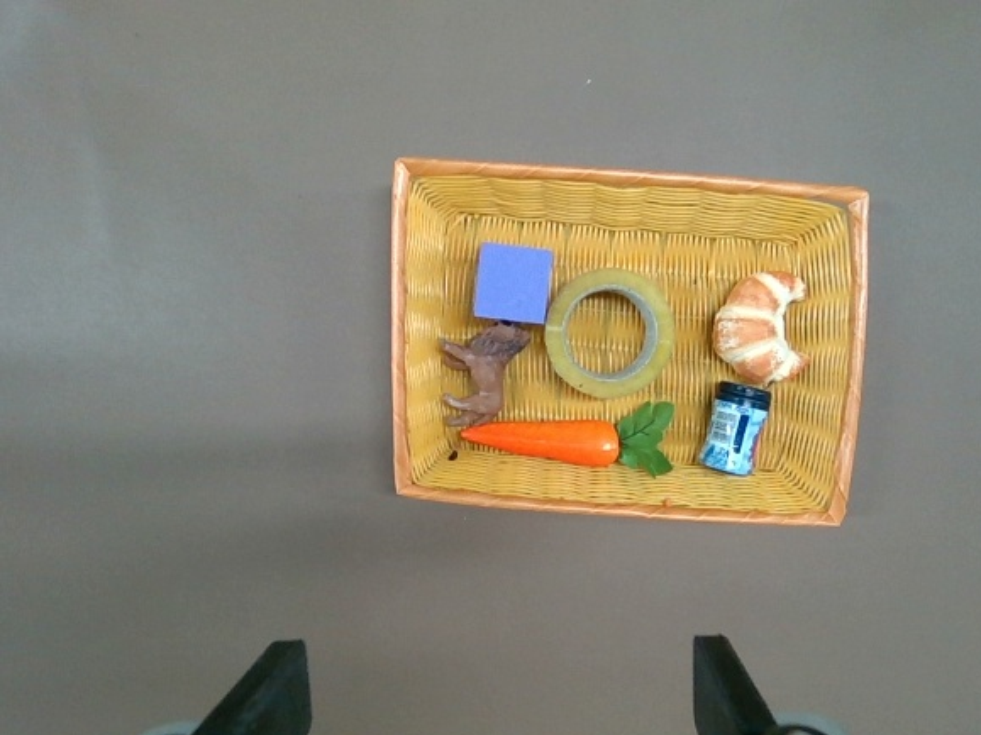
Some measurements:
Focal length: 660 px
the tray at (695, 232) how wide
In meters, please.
0.399
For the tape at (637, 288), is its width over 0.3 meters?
Nope
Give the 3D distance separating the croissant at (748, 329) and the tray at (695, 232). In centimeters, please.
10.3
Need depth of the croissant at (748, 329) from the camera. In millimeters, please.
564
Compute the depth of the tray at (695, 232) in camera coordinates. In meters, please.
0.594
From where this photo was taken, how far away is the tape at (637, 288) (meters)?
0.559
